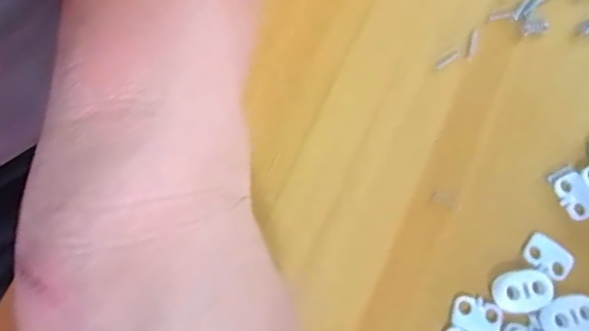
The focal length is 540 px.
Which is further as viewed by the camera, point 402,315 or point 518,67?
point 518,67

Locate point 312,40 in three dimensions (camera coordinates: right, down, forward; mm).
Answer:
(7, -51, 224)

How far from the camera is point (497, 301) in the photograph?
20.5 centimetres

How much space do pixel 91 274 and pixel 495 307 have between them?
0.150 meters

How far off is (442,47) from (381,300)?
4.17 inches

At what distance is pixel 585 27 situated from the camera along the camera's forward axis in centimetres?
23.9

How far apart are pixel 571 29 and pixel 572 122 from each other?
4.1cm

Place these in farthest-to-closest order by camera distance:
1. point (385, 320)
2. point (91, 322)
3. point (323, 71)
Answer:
point (323, 71) > point (385, 320) > point (91, 322)

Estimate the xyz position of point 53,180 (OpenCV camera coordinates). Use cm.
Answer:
(-5.9, 0.4, 12.9)

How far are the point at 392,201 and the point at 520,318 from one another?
6.4 cm

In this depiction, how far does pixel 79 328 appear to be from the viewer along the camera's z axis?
118 millimetres

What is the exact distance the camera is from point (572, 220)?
0.219m

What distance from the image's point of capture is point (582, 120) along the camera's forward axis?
23.0 cm

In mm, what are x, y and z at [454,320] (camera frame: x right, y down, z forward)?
(59, 57, 203)

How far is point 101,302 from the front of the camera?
12.0 centimetres

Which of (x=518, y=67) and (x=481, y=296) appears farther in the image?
(x=518, y=67)

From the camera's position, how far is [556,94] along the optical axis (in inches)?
9.09

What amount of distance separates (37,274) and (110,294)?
0.019 metres

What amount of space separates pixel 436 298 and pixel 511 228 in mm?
41

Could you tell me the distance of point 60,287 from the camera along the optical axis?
4.75 inches

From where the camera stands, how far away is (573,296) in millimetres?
208

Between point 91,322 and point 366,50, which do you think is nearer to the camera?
point 91,322

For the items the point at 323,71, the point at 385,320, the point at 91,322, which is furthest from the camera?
the point at 323,71
